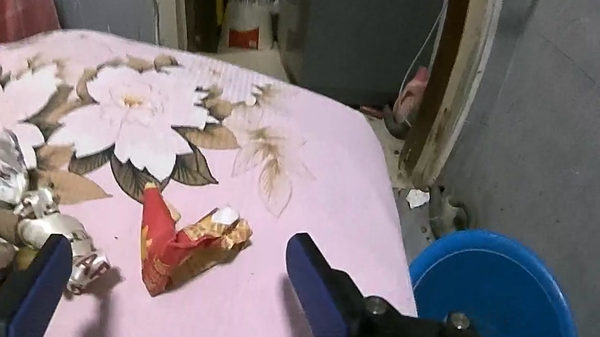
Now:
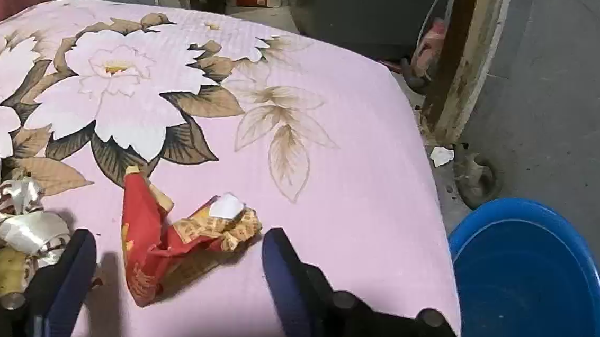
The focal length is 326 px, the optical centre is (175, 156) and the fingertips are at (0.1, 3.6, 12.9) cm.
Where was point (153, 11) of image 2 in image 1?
[163, 52]
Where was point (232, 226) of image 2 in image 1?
[229, 230]
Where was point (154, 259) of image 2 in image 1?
[171, 250]
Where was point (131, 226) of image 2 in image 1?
[150, 227]
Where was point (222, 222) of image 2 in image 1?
[222, 227]
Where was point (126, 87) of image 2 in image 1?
[142, 117]
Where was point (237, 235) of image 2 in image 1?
[233, 238]
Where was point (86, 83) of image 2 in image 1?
[106, 111]
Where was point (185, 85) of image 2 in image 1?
[192, 121]
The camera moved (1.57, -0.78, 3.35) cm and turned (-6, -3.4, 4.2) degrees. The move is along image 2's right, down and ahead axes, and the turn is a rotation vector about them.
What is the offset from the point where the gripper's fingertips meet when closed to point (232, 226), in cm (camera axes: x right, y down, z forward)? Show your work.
In image 1: (229, 230)
Lens distortion: small
With the camera's turn undone = (229, 230) rotated by (6, 3.4, -4.2) degrees = (252, 191)
Shift in y = 191 - 226 = -35 px
Pixels from centre = 191 - 156 = 35 px
Depth = (focal length · move down - pixels from centre · move ahead) / shift = (326 · (-0.78) - 35 · 3.35) / (-35) = (-254.28 - 117.25) / (-35) = -371.53 / (-35) = 10.6 cm
Right of the camera = (x - centre x) · depth / focal length = (232 - 175) · 10.6 / 326 = 1.9 cm
Down from the camera = (y - centre y) · depth / focal length = (226 - 156) · 10.6 / 326 = 2.3 cm
Offset = (right, down, depth) - fingertips = (1.9, 2.3, 10.6) - (0.1, 3.6, 12.9) = (1.8, -1.3, -2.3) cm
Between the fingers? no
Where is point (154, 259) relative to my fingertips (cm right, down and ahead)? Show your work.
In image 1: (171, 250)
Lens distortion: small
With the camera's turn undone = (171, 250) rotated by (6, 3.4, -4.2) degrees = (196, 213)
Shift in y = 213 - 259 = -46 px
Pixels from centre = 213 - 156 = 57 px
Depth = (focal length · move down - pixels from centre · move ahead) / shift = (326 · (-0.78) - 57 · 3.35) / (-46) = (-254.28 - 190.95) / (-46) = -445.23 / (-46) = 9.7 cm
Right of the camera = (x - centre x) · depth / focal length = (154 - 175) · 9.7 / 326 = -0.6 cm
Down from the camera = (y - centre y) · depth / focal length = (259 - 156) · 9.7 / 326 = 3.1 cm
Offset = (right, down, depth) - fingertips = (-0.6, 3.1, 9.7) - (0.1, 3.6, 12.9) = (-0.7, -0.5, -3.2) cm
Between the fingers? maybe
